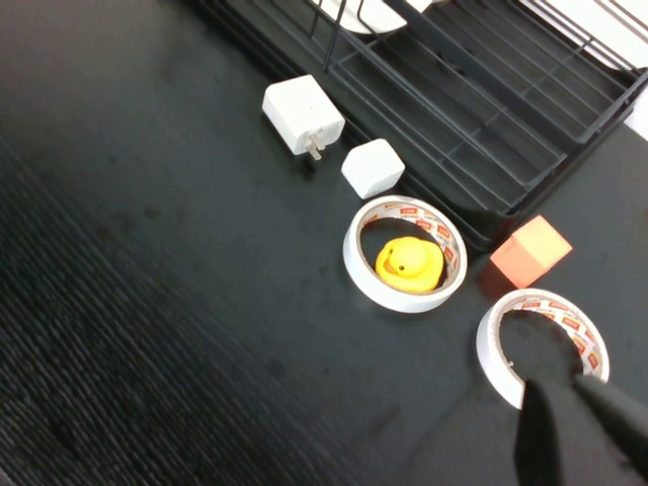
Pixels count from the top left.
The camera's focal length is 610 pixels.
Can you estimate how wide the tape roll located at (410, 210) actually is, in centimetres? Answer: 9.1 cm.
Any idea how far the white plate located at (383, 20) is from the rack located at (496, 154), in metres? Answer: 0.171 m.
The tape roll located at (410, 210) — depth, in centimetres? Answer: 48.3 cm.
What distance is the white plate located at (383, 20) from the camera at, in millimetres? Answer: 589 mm.
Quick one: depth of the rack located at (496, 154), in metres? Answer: 0.545 m.
